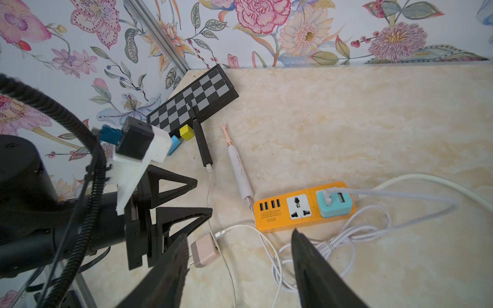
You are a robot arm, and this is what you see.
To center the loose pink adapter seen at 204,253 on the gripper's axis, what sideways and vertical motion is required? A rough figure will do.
Needs 0.07 metres to the left and 0.22 metres down to point at the loose pink adapter seen at 204,253.
